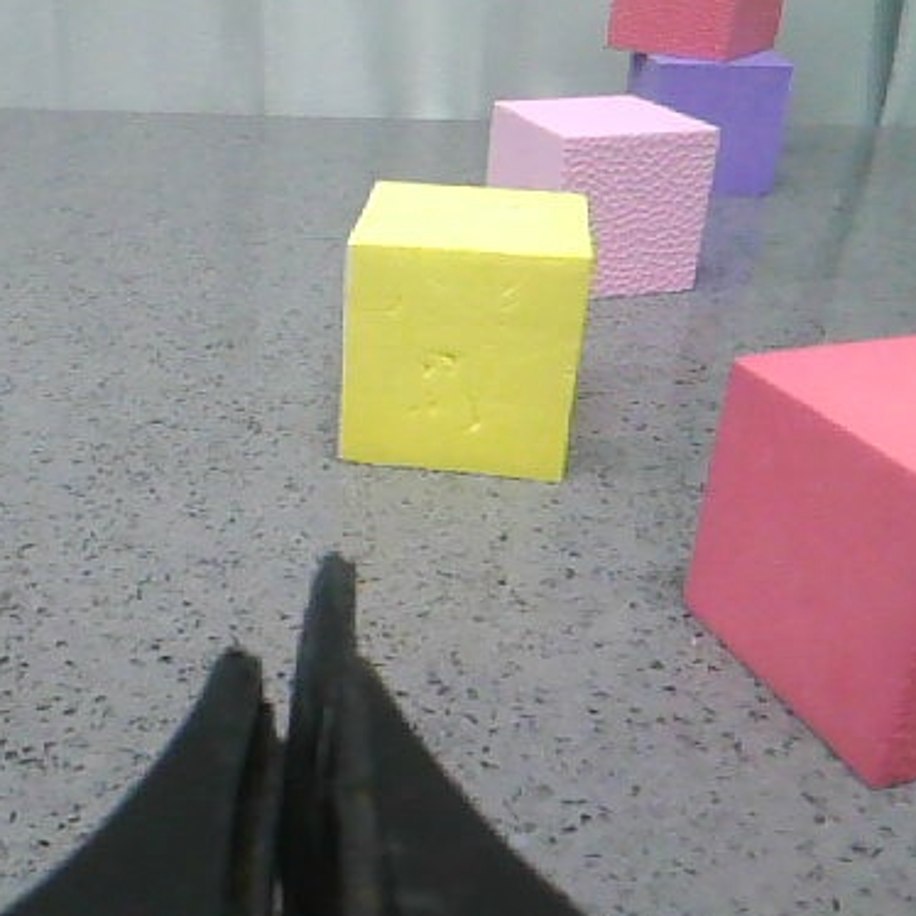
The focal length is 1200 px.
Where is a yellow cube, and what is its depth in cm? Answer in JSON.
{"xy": [469, 277], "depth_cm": 29.6}
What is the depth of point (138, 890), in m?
0.075
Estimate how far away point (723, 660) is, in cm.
25.0
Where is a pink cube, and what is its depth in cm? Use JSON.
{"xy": [887, 564], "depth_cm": 20.7}
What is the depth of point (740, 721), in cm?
23.3
